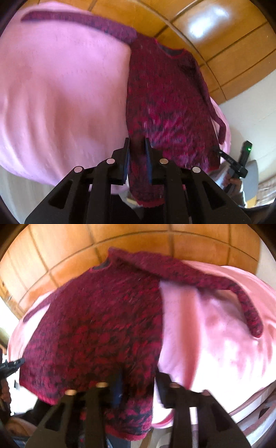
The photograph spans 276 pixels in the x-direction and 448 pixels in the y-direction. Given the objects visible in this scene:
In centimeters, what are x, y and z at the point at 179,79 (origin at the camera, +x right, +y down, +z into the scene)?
(14.2, -11.9, 32.3)

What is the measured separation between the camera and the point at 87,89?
0.136 meters

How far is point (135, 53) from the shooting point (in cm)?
23.6

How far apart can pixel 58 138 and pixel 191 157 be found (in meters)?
0.224

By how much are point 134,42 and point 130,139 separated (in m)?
0.290

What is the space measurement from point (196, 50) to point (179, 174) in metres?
0.758

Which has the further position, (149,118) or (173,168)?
(149,118)

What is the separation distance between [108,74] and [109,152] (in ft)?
0.416

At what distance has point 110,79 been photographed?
16.9cm

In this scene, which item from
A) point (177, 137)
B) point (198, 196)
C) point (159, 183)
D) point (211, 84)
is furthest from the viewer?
point (211, 84)

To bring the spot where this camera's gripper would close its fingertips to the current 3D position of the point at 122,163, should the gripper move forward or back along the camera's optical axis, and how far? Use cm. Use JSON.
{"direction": "back", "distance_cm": 5.5}

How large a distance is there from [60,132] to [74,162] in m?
0.036

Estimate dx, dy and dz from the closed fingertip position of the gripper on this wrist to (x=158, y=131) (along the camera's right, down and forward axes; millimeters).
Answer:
(31, -10, 28)

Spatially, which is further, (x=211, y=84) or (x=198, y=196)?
(x=211, y=84)

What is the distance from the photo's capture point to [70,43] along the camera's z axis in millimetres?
143

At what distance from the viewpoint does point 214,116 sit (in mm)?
421

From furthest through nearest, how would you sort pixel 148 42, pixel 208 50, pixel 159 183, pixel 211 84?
pixel 211 84 → pixel 208 50 → pixel 148 42 → pixel 159 183

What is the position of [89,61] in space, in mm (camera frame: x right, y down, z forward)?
(-84, -94, 155)

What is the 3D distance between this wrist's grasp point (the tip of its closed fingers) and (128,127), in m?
0.024

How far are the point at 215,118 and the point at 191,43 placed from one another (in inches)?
18.65

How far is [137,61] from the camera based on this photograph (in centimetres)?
22.0

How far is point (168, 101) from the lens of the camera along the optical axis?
210 millimetres

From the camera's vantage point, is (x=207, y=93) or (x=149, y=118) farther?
(x=207, y=93)

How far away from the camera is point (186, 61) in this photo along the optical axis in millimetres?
415

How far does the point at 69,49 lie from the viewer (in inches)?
5.37

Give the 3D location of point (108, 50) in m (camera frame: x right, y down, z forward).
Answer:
(-0.064, -0.145, 0.199)

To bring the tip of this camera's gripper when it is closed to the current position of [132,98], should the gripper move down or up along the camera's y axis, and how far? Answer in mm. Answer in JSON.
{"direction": "up", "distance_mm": 60}
